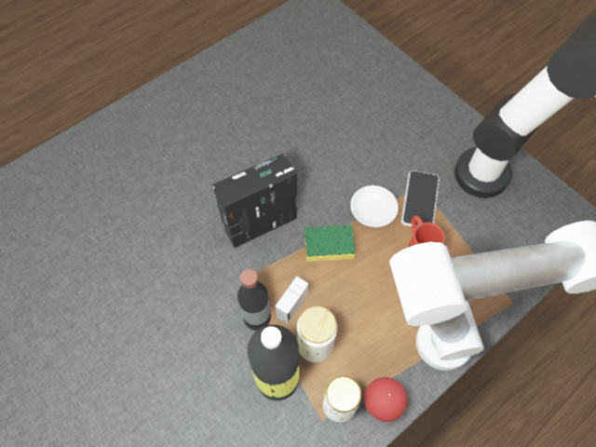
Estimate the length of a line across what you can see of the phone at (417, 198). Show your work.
Real size ≈ 7.3 cm
Opposite edges: (405, 197), (435, 201)
Apparent size = √((435 − 405)² + (201 − 197)²) = 30 px
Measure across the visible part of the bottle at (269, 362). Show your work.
Real size ≈ 8.1 cm
Opposite edges: (250, 362), (298, 362)
Apparent size = 298 − 250 = 48 px
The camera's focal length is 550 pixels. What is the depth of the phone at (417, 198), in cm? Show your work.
Depth = focal length × real size ÷ apparent size = 550 × 7.3 ÷ 30 = 133.8 cm
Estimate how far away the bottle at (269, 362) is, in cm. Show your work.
Depth = focal length × real size ÷ apparent size = 550 × 8.1 ÷ 48 = 92.8 cm
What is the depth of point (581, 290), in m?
0.941
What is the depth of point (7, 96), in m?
2.345
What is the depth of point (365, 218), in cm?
131.1
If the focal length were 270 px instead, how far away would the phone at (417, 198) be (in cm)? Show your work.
Depth = focal length × real size ÷ apparent size = 270 × 7.3 ÷ 30 = 65.7 cm
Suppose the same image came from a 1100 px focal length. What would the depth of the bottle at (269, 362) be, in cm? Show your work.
Depth = focal length × real size ÷ apparent size = 1100 × 8.1 ÷ 48 = 185.6 cm
